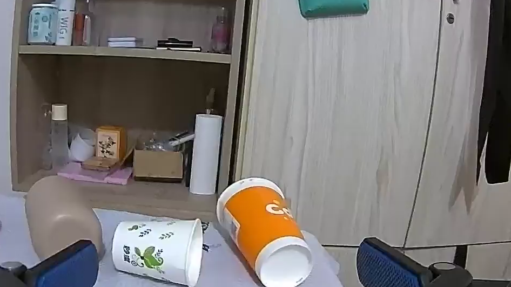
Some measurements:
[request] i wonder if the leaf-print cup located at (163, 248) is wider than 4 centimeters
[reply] yes
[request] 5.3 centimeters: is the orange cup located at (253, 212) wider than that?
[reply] yes
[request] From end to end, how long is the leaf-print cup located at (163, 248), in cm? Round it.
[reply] 9 centimeters
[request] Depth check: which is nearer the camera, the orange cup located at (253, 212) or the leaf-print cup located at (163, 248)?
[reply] the leaf-print cup
